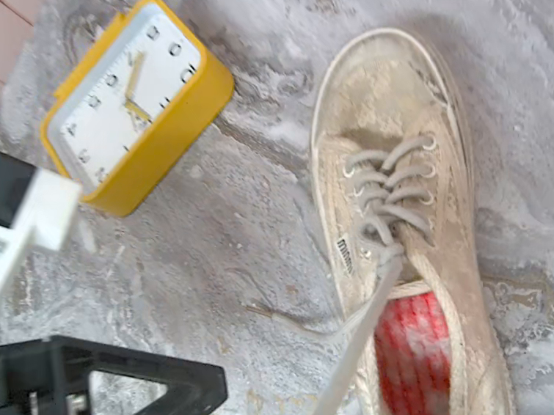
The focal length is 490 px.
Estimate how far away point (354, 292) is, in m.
0.276
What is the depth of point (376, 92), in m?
0.298
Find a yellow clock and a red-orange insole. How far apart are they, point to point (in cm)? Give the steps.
Yellow clock: at (144, 91), depth ≈ 38.9 cm
Red-orange insole: at (414, 336), depth ≈ 24.9 cm
Offset in the image plane ≈ 23.5 cm
Depth offset = 38.9 − 24.9 = 14.0 cm
Straight-line distance = √(offset in the image plane² + depth offset²) = √(23.5² + 14.0²) = 27.4 cm
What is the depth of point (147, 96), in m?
0.386
